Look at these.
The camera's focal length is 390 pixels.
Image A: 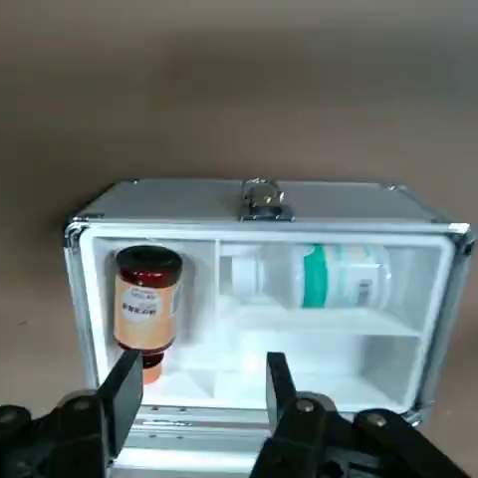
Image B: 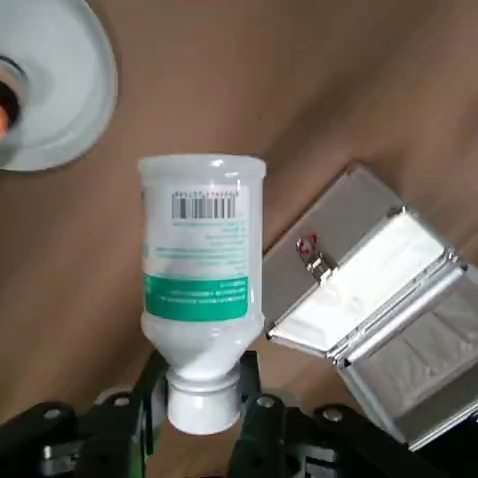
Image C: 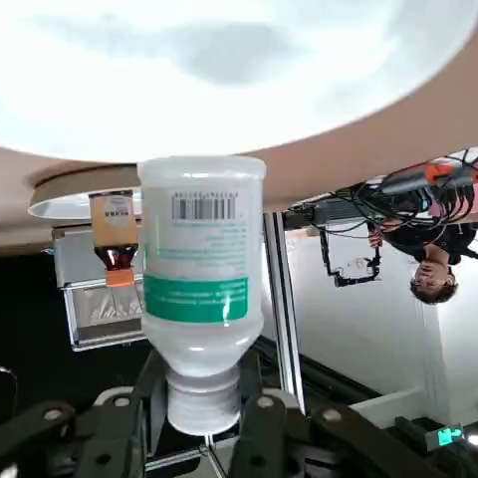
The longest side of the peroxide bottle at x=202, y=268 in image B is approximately 9.9 cm.
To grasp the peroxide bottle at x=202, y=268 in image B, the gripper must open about 4.1 cm.
